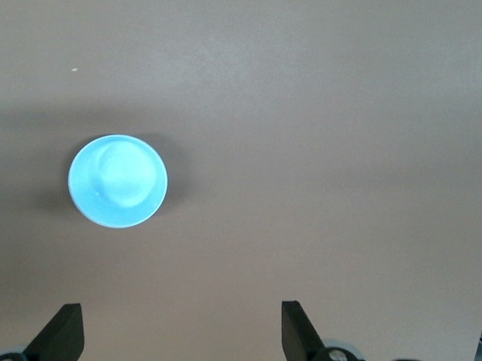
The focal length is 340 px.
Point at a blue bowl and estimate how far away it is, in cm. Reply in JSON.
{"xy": [118, 175], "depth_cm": 44.5}
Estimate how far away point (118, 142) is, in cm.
42.8
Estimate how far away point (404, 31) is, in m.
0.46
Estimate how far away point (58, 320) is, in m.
0.13
